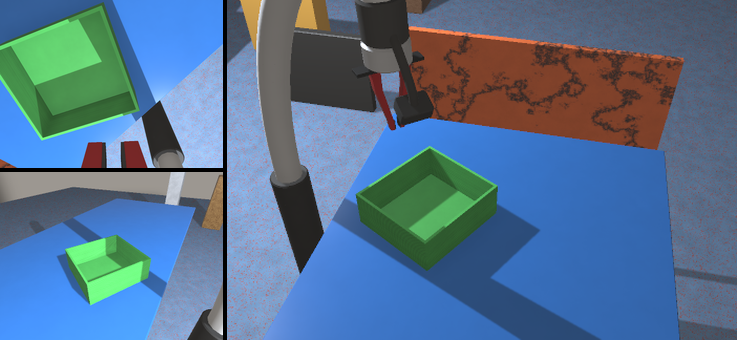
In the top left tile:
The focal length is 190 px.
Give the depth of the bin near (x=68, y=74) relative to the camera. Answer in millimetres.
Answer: Around 447mm.
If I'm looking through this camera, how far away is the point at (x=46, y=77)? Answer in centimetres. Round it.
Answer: 45cm from the camera.
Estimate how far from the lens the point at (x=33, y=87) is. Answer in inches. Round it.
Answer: It's about 18in away.
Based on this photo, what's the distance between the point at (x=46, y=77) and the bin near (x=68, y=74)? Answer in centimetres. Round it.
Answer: The distance is about 5cm.
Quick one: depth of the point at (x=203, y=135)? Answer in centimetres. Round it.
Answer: Estimated at 133cm.
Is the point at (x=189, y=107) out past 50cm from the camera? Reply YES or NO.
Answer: YES
